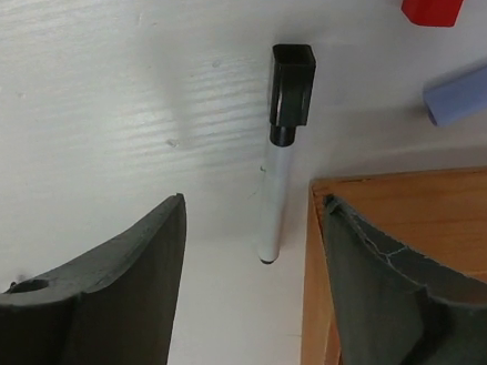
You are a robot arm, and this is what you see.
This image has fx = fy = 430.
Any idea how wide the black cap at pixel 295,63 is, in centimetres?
1.2 centimetres

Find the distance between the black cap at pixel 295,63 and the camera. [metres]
0.127 metres

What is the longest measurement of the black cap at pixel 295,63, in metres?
0.034 metres

